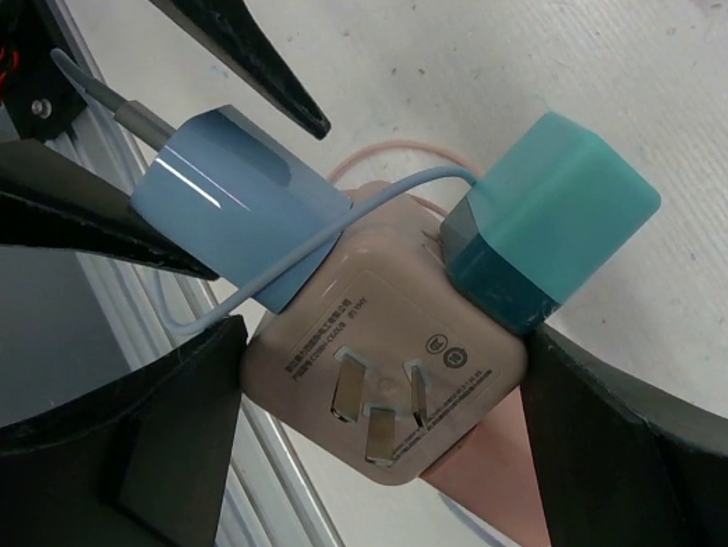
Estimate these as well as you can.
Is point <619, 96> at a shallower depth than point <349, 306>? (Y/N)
N

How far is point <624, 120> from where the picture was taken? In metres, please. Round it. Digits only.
0.24

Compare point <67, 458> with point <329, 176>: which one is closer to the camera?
point <67, 458>

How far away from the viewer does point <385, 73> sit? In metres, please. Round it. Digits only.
0.29

